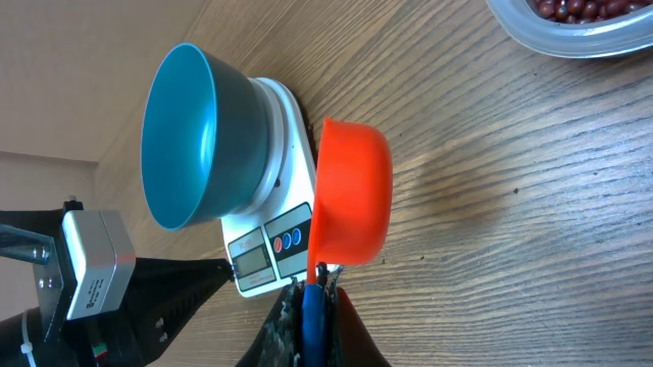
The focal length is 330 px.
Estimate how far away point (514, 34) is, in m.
0.142
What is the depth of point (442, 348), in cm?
22.2
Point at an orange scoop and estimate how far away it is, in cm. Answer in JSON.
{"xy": [350, 220], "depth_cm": 11.9}
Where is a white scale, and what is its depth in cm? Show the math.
Pixel: (266, 227)
Edges: (258, 294), (281, 84)
Apparent size = √((281 − 258)² + (294 − 84)²) = 211 px
Physical size ≈ 21.5 cm
Distance = focal length × physical size / apparent size = 330 × 21.5 / 211 = 33.6 cm
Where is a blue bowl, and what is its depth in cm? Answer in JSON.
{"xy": [205, 123], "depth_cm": 37.4}
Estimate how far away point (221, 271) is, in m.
0.257
